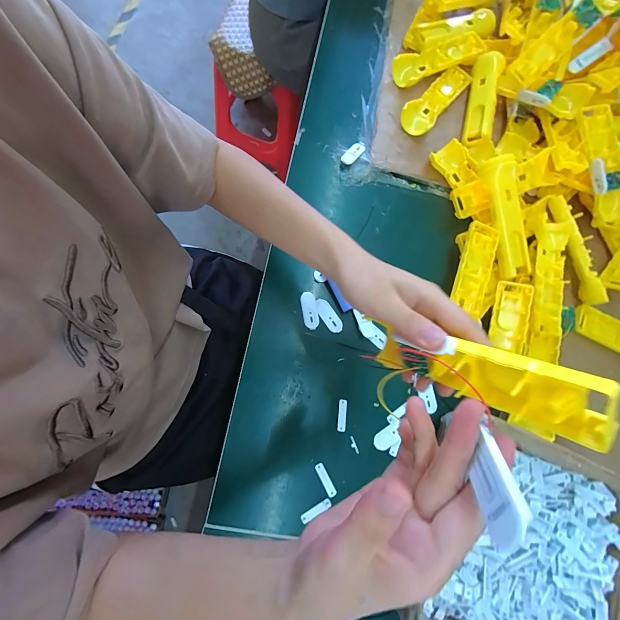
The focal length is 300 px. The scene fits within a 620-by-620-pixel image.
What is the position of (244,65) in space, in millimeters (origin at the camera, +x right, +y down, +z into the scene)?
(-181, -677, 844)

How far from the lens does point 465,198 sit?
0.44 meters

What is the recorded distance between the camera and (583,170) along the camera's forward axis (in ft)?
1.42

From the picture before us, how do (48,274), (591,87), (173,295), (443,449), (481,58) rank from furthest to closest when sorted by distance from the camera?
1. (481,58)
2. (591,87)
3. (173,295)
4. (48,274)
5. (443,449)

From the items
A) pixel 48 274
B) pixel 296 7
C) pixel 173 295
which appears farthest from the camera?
pixel 296 7

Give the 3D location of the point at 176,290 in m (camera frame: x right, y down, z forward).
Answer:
(-0.176, -0.025, 0.400)

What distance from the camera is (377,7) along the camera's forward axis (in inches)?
21.35

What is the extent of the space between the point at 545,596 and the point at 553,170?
53.2cm

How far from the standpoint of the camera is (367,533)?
14.0 centimetres

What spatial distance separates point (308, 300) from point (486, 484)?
0.29 metres

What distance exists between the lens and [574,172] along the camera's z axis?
1.430ft

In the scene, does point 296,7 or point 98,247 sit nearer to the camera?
point 98,247

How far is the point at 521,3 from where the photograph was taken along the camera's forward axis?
20.36 inches

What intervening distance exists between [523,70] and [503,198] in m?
0.22

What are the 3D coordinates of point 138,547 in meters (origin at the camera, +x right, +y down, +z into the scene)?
(-0.142, 0.197, 0.253)

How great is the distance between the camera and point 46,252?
0.20 m

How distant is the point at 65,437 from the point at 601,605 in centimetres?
52.5

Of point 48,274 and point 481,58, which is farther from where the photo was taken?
point 481,58

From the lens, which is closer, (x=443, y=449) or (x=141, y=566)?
(x=443, y=449)

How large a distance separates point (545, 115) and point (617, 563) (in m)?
0.58

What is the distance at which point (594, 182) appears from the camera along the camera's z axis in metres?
0.42

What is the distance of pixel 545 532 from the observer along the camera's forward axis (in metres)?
0.32

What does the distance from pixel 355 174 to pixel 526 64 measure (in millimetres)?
297
